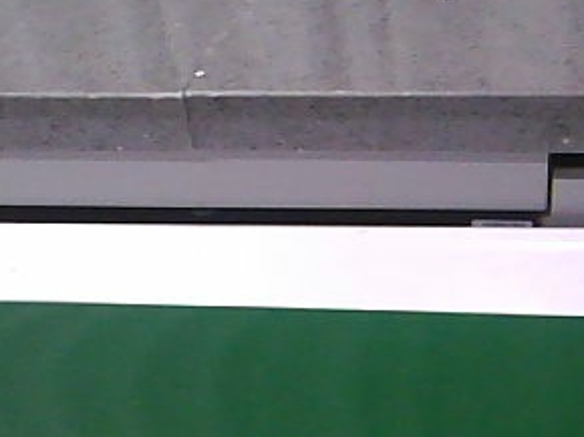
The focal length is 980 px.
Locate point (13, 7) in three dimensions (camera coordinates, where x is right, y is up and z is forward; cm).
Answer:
(-19.8, 15.1, 74.7)

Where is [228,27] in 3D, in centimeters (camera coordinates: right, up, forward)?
(-4.1, 12.7, 67.4)

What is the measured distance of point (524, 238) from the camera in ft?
1.930

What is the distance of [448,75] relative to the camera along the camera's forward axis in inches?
22.73

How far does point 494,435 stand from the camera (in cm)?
36.7

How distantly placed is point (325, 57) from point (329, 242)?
115 mm

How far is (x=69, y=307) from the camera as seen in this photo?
470 millimetres

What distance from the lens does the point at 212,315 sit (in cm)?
45.2

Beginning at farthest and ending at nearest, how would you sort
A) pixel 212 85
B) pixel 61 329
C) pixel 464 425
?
pixel 212 85 → pixel 61 329 → pixel 464 425

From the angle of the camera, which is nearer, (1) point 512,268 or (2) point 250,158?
(1) point 512,268

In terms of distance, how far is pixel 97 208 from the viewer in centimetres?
66.8

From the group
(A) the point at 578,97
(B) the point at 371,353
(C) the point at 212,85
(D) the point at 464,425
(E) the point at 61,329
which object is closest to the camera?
(D) the point at 464,425

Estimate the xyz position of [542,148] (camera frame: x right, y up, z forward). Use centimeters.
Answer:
(14.5, 4.1, 56.3)

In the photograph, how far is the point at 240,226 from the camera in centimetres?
63.8

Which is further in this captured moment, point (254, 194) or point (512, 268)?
point (254, 194)

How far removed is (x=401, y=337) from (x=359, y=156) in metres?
0.197

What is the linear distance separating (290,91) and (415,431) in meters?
0.263

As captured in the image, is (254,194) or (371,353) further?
(254,194)

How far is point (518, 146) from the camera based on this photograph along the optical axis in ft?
1.858

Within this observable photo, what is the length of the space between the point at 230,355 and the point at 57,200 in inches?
10.98

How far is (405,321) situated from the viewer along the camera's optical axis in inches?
16.98

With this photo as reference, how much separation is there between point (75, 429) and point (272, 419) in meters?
0.079

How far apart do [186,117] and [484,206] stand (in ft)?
0.617
